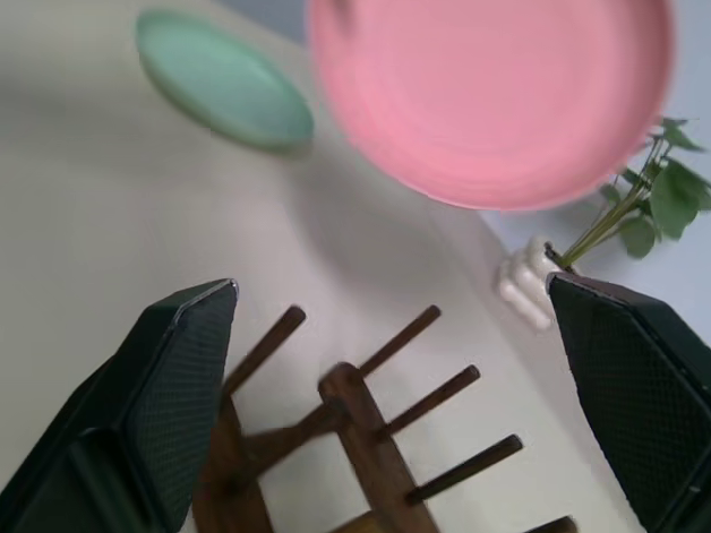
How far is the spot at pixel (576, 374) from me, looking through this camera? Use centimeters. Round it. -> ~9 cm
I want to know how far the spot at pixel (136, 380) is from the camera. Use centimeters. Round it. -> ~6 cm
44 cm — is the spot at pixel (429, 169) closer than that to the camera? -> yep
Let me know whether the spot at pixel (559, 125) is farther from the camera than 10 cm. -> yep
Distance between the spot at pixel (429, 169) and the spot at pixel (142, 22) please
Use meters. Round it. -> ~0.30 m
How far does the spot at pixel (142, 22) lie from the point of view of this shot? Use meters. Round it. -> ~0.39 m
